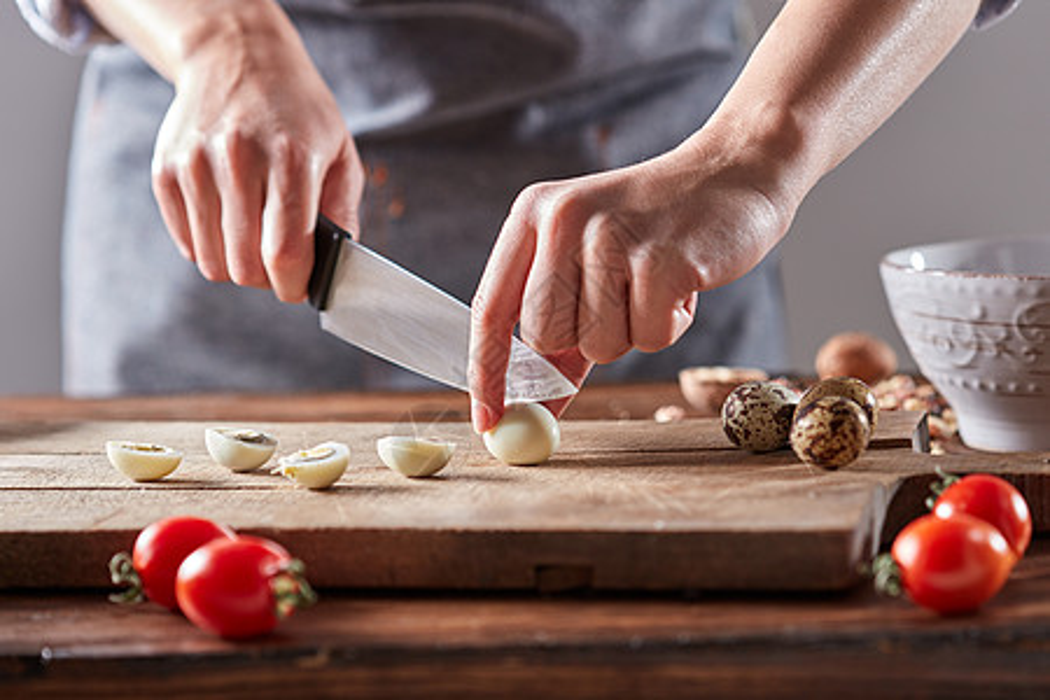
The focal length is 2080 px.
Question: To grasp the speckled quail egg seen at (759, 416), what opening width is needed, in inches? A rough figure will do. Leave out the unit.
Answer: 1

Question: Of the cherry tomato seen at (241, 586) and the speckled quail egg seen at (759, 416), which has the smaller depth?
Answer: cherry tomato

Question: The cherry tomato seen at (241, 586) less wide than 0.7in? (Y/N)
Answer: N

